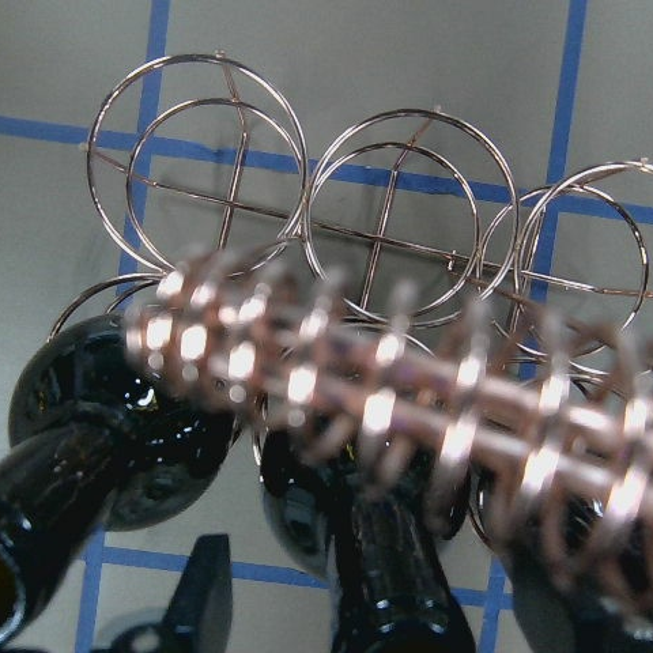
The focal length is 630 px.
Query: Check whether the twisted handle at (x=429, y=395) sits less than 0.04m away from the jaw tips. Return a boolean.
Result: False
